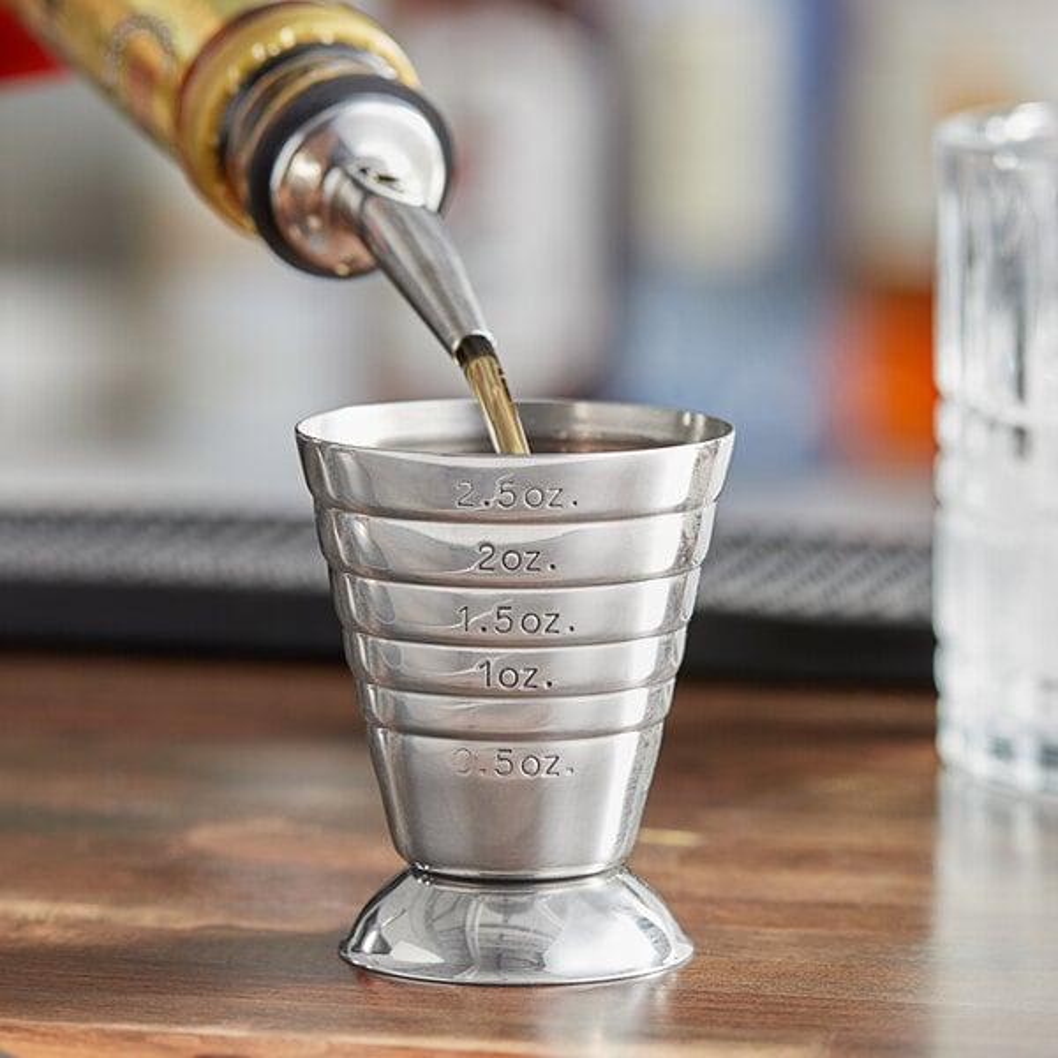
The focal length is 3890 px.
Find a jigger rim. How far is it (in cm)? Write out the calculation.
Position in the image: (471, 429)
Edges: (295, 429), (732, 429)
Size in the image = 732 - 295 = 437 px
Real size: about 5.6 cm
Depth = focal length * real size / size in the image = 3890 * 5.6 / 437 = 49.8 cm
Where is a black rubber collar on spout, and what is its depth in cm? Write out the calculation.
Position in the image: (293, 127)
Edges: (249, 210), (399, 81)
Size in the image = sqrt((399 - 249)^2 + (210 - 81)^2) = 198 px
Real size: about 2.7 cm
Depth = focal length * real size / size in the image = 3890 * 2.7 / 198 = 53.0 cm
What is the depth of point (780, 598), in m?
0.676
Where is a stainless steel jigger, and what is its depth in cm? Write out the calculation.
Position in the image: (515, 670)
Edges: (515, 983), (521, 406)
Size in the image = sqrt((521 - 515)^2 + (983 - 406)^2) = 577 px
Real size: about 7.2 cm
Depth = focal length * real size / size in the image = 3890 * 7.2 / 577 = 48.5 cm
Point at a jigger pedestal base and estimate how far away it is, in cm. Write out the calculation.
Position in the image: (517, 931)
Edges: (344, 942), (679, 928)
Size in the image = sqrt((679 - 344)^2 + (942 - 928)^2) = 335 px
Real size: about 4.2 cm
Depth = focal length * real size / size in the image = 3890 * 4.2 / 335 = 48.8 cm
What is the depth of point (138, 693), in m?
0.664
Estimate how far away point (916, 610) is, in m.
0.670
